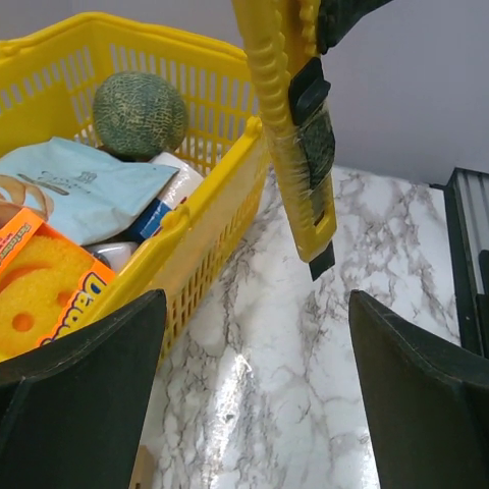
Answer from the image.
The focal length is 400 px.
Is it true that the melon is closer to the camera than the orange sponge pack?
no
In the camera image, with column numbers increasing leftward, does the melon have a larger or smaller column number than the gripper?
larger
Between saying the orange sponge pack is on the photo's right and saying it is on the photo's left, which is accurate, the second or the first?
the second
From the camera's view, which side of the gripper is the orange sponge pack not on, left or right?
right
